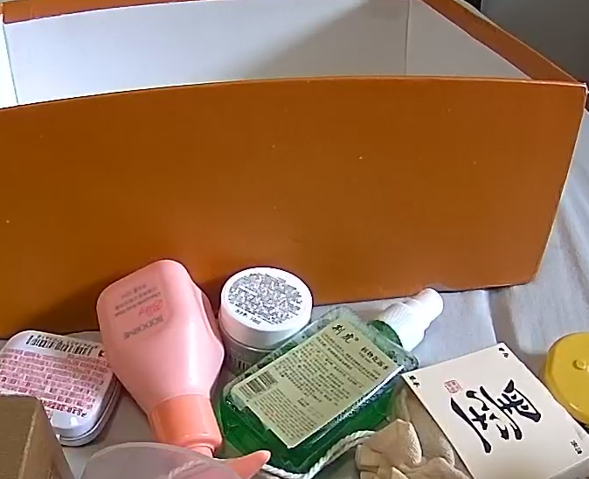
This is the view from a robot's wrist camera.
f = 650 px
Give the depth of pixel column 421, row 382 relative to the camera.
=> Roughly 28.3 centimeters.
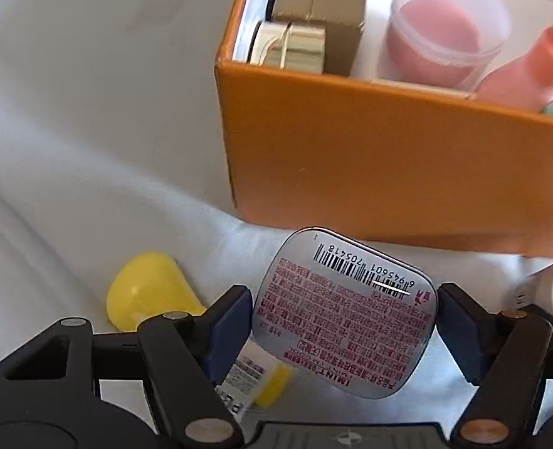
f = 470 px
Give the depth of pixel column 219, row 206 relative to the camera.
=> Roughly 22.2 centimeters.
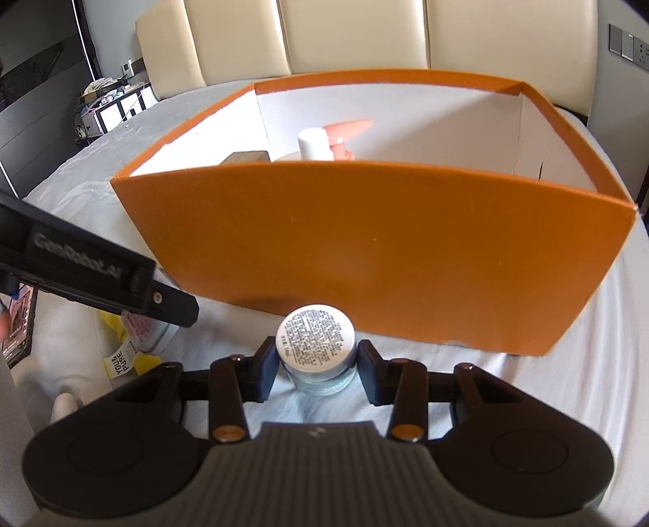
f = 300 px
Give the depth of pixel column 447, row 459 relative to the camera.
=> Roughly 4.7 centimeters.
